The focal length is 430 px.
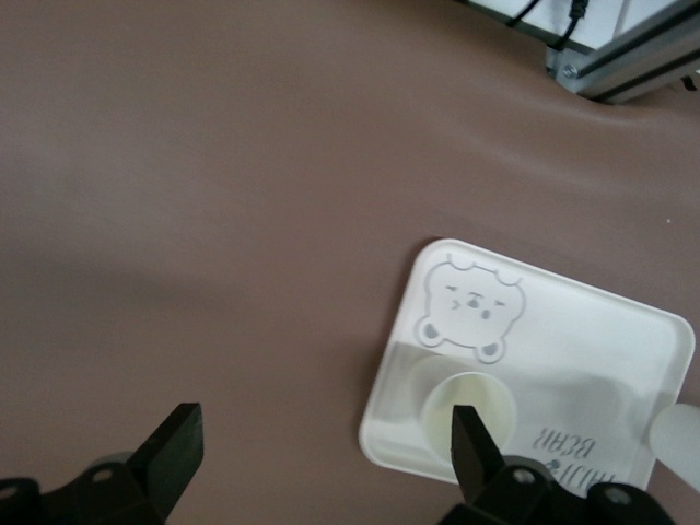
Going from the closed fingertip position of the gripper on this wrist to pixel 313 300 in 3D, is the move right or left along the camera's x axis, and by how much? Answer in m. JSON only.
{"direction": "left", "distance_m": 0.026}

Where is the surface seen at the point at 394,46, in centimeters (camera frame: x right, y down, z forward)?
(3.6, -19.7, 37.6)

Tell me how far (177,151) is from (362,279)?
0.194 meters

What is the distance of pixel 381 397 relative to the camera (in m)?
0.391

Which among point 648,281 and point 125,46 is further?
point 648,281

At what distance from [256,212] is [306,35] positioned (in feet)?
0.524

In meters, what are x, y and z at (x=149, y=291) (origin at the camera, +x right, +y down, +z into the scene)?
(-0.176, 0.021, 0.364)

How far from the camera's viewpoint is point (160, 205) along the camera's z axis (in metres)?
0.360

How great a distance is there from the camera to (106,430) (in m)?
0.367

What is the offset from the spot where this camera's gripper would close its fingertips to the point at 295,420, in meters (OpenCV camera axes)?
(-0.043, 0.079, 0.224)

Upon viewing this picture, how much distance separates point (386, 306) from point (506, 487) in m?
0.293

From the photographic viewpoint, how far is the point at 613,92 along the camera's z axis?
383 millimetres

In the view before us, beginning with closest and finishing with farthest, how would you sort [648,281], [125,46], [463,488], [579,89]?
[463,488] < [125,46] < [579,89] < [648,281]

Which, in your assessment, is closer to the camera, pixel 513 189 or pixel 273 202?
pixel 273 202

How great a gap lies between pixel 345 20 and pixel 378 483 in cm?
42.7

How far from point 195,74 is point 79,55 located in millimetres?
92

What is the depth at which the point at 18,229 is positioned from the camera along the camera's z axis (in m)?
0.347

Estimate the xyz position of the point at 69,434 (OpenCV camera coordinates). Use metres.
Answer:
(-0.246, 0.145, 0.364)

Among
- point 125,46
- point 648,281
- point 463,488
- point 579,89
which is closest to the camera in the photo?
point 463,488

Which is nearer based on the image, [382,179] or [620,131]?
[382,179]

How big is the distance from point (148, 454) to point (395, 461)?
32.2 cm

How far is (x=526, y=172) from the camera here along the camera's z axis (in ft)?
1.316

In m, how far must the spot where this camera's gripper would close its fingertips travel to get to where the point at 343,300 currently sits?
0.225

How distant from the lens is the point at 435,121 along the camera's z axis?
1.267 ft

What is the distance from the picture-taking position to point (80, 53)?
343 millimetres

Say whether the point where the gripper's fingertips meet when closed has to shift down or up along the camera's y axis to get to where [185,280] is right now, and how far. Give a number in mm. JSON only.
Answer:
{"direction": "up", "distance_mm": 51}

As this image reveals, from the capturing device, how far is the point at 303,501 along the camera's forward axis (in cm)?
39.5
